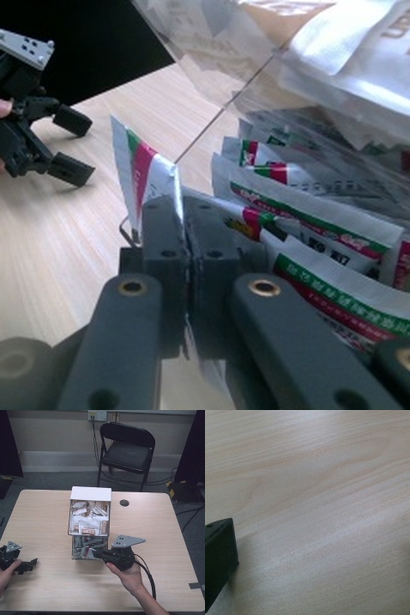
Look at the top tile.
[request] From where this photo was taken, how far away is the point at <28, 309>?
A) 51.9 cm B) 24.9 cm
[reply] B
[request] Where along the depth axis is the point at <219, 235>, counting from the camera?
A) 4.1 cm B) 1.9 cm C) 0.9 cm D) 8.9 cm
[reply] D
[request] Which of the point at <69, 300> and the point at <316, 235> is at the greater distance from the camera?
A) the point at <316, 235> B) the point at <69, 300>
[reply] B
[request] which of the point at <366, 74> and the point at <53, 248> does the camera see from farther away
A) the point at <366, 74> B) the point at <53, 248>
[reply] B
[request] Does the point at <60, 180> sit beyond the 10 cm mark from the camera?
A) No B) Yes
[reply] B
